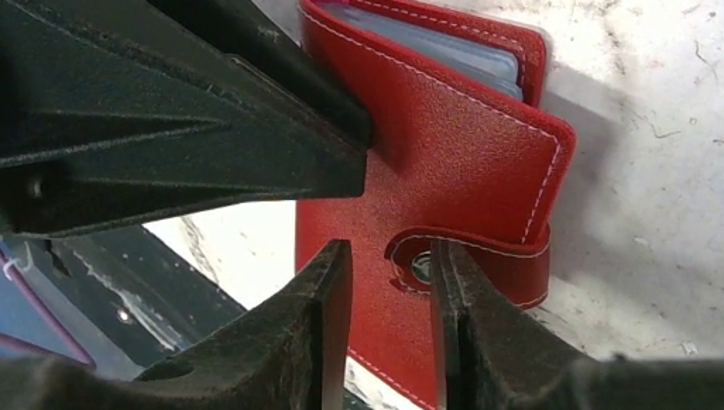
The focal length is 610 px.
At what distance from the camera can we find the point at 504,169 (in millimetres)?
133

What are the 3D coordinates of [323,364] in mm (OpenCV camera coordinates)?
(-6, 26, 102)

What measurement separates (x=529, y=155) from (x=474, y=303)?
0.042 meters

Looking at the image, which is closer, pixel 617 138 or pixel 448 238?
pixel 617 138

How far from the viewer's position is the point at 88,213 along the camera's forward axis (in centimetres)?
14.7

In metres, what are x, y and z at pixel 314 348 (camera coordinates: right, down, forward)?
(-0.007, 0.022, 0.095)

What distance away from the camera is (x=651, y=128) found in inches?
4.87

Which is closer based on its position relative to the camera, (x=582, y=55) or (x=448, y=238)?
(x=582, y=55)

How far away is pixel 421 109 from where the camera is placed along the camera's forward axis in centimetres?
14.2

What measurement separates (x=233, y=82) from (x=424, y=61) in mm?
42

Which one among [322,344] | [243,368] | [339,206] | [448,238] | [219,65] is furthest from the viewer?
[339,206]

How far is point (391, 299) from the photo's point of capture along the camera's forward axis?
175 millimetres

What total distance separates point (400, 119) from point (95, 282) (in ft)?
1.031

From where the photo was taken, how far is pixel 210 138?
0.137 m

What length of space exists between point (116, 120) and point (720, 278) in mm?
134

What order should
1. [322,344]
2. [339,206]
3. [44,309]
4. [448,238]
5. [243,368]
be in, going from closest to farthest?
[243,368], [322,344], [448,238], [339,206], [44,309]

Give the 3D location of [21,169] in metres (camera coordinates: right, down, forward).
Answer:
(-0.073, -0.008, 0.138)

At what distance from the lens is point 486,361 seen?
0.076 meters

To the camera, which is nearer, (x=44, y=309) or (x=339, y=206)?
(x=339, y=206)

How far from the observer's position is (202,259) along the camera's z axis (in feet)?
0.955

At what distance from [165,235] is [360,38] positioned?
7.71 inches

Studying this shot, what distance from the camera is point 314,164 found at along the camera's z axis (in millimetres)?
142

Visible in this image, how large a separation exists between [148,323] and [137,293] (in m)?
0.018
